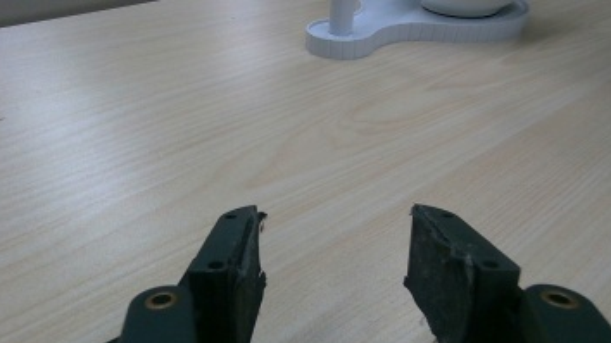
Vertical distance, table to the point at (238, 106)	0 cm
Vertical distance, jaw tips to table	4 cm
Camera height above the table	12 cm
